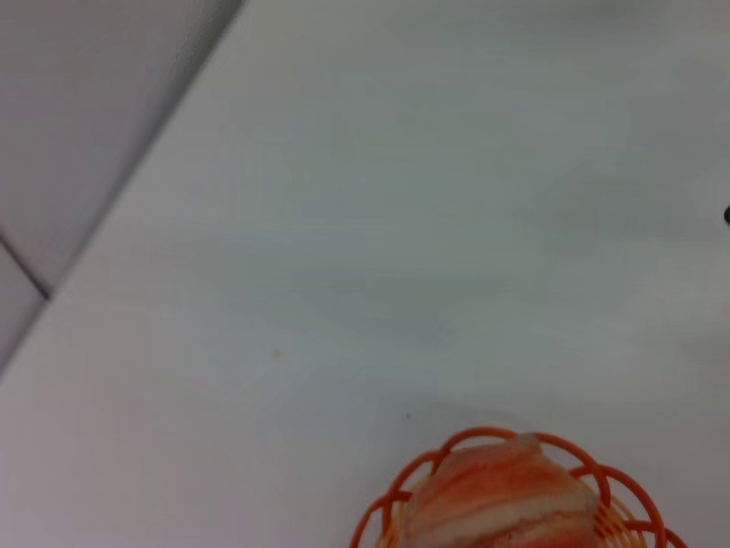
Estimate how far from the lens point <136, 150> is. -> Maybe 47.9 cm.
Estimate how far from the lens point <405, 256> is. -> Maybe 40.4 cm.
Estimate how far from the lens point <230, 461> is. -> Maybe 33.9 cm.
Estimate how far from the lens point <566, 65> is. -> Maybe 49.0 cm.
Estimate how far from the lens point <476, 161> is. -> Maybe 44.4 cm.
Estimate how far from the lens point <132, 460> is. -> Maybe 34.7 cm.
